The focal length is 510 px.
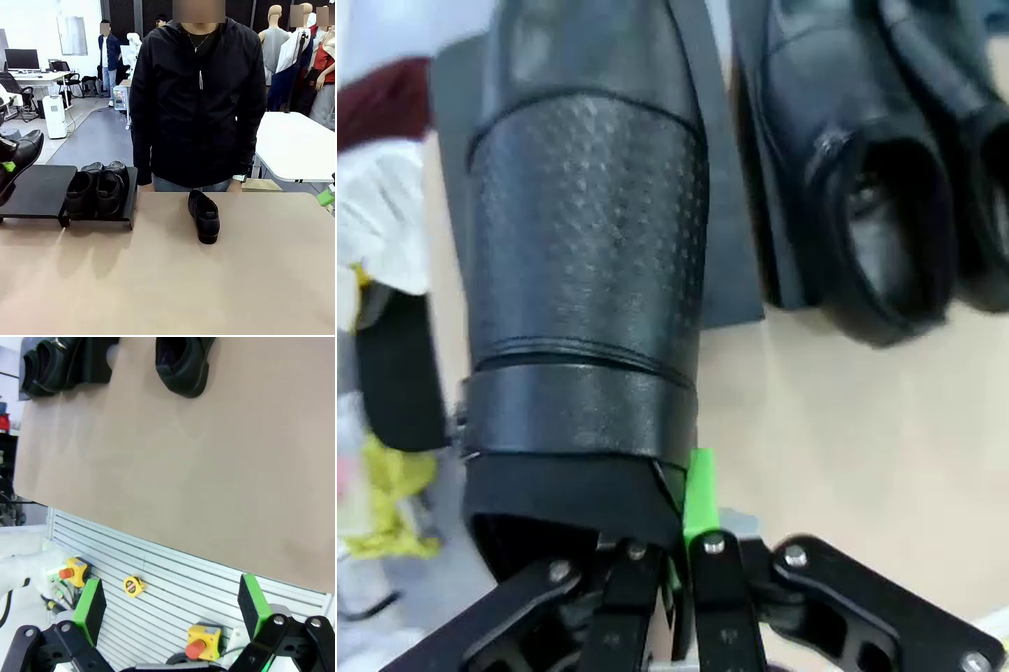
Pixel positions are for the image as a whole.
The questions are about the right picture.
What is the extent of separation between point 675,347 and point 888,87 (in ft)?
0.787

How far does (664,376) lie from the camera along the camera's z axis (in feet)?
0.414

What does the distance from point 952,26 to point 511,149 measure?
0.338m

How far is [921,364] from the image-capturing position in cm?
41.0

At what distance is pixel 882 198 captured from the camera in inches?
12.02

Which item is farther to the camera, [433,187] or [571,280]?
[433,187]

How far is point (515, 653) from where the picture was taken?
0.277 ft

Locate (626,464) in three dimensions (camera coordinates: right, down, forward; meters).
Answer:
(-0.011, 0.030, 0.115)

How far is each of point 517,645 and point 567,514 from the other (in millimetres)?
32

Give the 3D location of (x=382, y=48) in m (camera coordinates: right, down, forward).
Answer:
(-1.095, -1.086, 1.470)

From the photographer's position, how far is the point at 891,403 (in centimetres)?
41.0

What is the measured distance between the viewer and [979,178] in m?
0.247

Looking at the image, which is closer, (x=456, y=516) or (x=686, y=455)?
(x=686, y=455)

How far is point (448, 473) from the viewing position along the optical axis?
4.460 feet

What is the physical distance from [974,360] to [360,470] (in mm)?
1449

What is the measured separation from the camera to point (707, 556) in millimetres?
104

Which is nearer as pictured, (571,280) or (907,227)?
(571,280)
